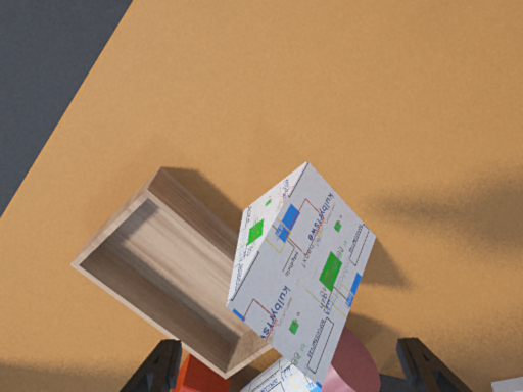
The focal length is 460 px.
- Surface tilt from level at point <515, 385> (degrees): 90
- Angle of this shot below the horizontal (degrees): 62
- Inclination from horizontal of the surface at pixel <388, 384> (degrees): 90
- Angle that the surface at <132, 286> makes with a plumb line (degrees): 0
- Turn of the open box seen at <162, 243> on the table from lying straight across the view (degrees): 45
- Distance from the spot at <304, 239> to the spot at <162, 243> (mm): 91
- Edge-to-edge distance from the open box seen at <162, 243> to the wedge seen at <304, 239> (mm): 11
